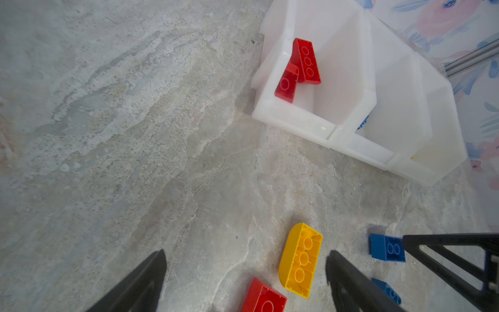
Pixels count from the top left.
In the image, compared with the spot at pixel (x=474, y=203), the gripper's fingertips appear lower.
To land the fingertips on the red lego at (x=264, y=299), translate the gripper 1.9 centimeters right, 9.7 centimeters down and 3.1 centimeters forward.
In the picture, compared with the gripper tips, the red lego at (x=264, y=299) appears lower.
